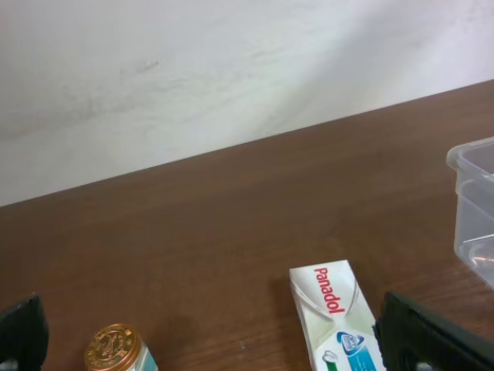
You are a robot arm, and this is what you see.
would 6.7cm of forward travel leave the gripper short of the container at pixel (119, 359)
Yes
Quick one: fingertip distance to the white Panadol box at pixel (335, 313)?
Approx. 18.7cm
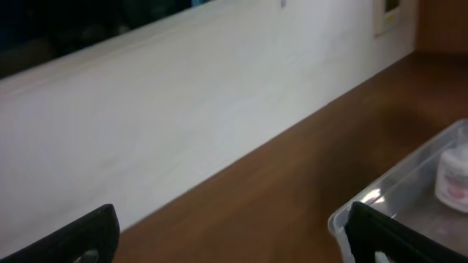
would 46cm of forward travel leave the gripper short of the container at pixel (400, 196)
No
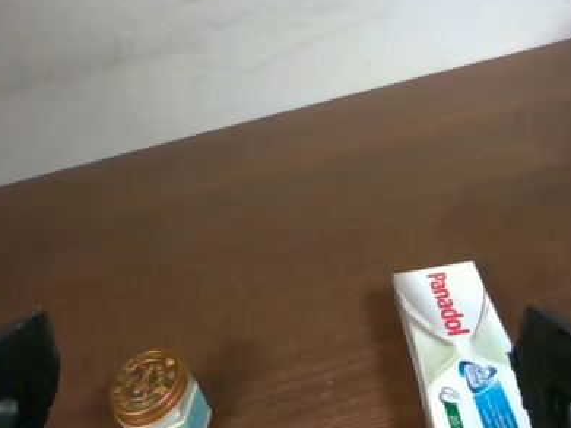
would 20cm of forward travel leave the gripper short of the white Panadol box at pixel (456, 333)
No
